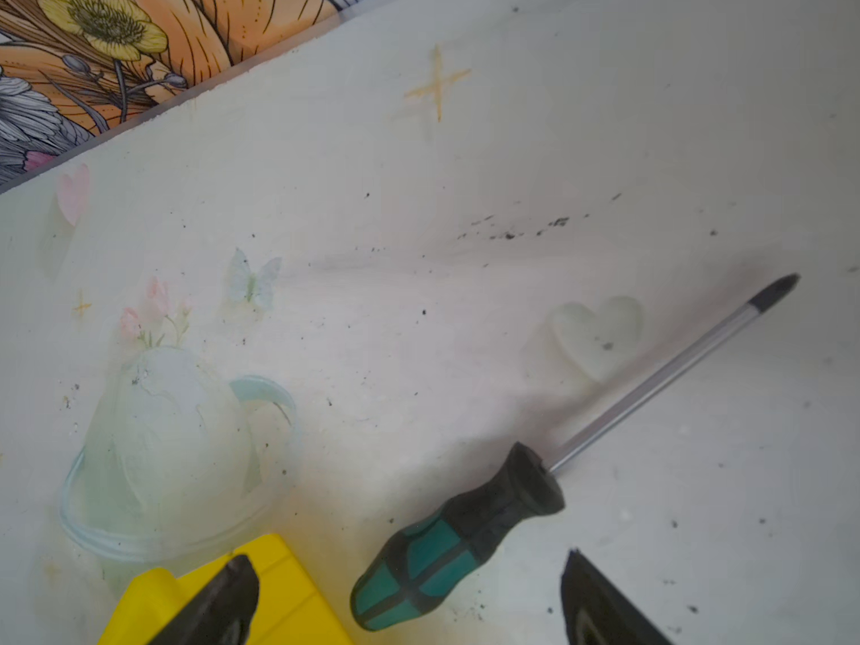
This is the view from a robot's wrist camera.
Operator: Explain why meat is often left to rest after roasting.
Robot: Resting lets the juices settle back into the meat so it stays moist when cut.
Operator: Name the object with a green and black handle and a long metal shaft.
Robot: It is a screwdriver.
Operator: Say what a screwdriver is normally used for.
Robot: Turning screws
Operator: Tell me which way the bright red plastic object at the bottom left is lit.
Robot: The plastic object at the bottom left is bright yellow, not red.
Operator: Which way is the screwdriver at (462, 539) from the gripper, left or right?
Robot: Hmm, right.
